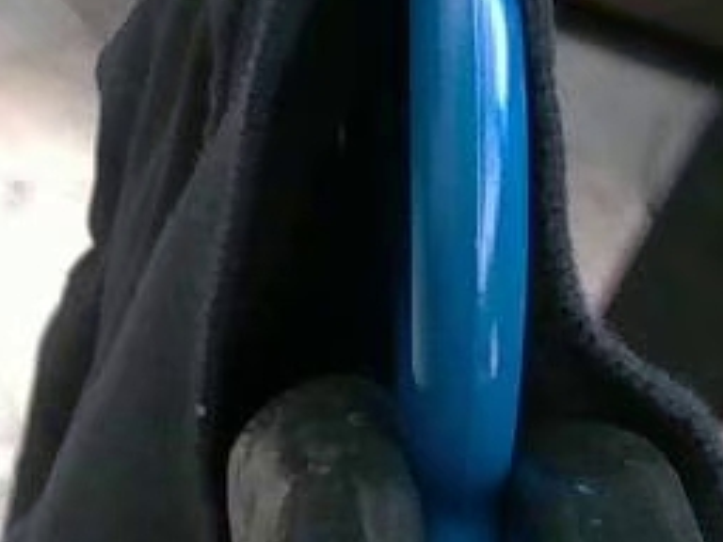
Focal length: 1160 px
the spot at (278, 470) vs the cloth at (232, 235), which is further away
cloth at (232, 235)
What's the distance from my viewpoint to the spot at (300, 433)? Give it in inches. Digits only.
3.2
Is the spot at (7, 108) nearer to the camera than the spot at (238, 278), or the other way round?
spot at (238, 278)
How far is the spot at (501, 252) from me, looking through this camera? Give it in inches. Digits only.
3.3
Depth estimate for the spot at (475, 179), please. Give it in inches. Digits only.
3.3
